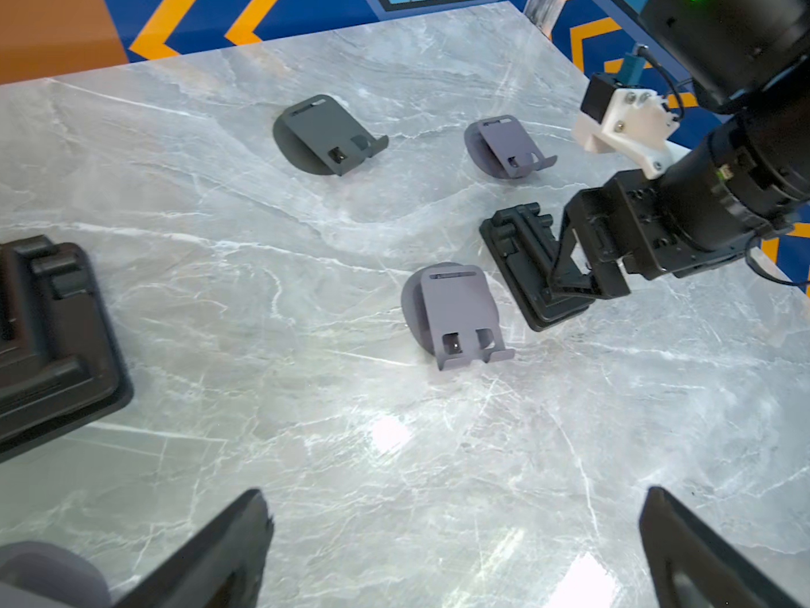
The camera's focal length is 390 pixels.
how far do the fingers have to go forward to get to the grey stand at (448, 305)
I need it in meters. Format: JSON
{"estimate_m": 0.205}

